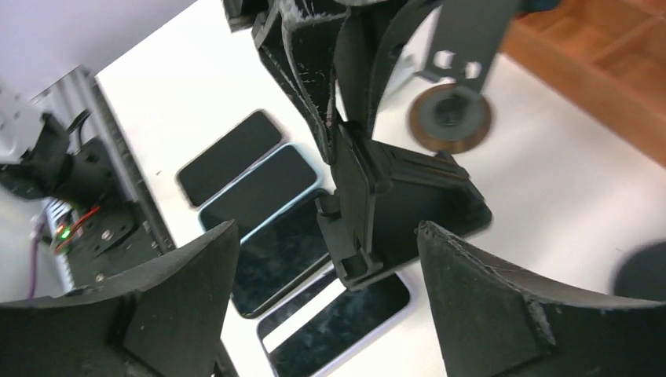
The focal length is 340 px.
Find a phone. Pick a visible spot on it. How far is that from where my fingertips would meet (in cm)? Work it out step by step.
Where the fingertips would meet: pixel (327, 227), depth ≈ 15.0 cm
Phone: pixel (253, 139), depth ≈ 43.7 cm
Ahead = object depth - fingertip depth = 43.7 - 15.0 = 28.7 cm
Right of the fingertips ≈ -9.9 cm
Down from the fingertips ≈ -8.1 cm
Total distance = √(ahead² + right² + down²) = √(28.7² + (-9.9)² + (-8.1)²) = 31.4 cm
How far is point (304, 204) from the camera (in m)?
0.378
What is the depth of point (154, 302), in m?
0.078
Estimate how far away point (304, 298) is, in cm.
33.6
